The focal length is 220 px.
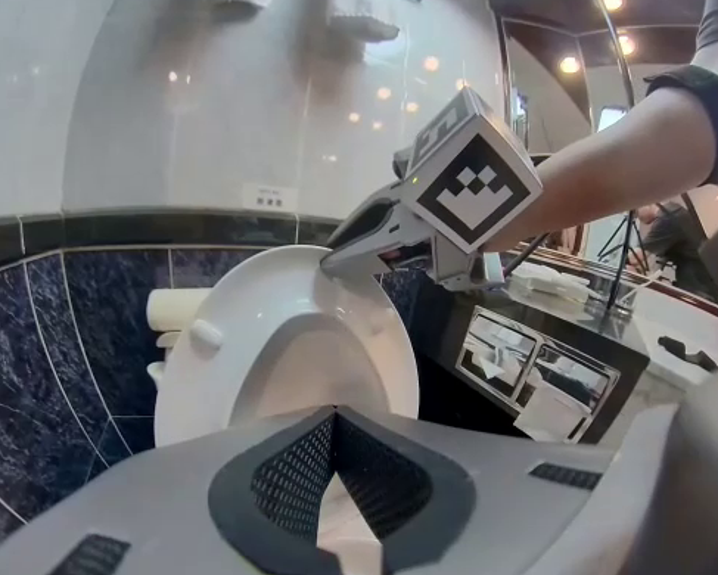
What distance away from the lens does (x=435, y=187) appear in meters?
0.120

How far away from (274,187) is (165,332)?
12.64 inches

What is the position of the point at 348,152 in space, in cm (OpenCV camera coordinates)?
(-1.7, -28.3, 42.7)

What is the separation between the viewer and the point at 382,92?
41.8 cm

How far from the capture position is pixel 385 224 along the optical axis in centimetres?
18.9

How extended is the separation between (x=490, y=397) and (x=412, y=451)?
496mm

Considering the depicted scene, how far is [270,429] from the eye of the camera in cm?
7.7

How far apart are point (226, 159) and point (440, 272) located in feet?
1.279

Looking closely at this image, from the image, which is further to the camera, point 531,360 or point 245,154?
point 531,360

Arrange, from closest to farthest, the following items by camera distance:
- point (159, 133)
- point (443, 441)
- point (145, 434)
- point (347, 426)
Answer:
point (443, 441), point (347, 426), point (159, 133), point (145, 434)

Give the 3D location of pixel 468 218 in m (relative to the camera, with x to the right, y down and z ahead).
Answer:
(0.067, -0.042, 0.128)

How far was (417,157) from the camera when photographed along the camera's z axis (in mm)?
128

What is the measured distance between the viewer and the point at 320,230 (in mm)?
444

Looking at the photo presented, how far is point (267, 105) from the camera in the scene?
322mm

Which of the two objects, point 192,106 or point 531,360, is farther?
point 531,360

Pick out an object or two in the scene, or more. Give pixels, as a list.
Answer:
- raised seat (297,319)

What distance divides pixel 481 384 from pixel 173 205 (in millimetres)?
716

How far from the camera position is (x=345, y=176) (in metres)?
0.439
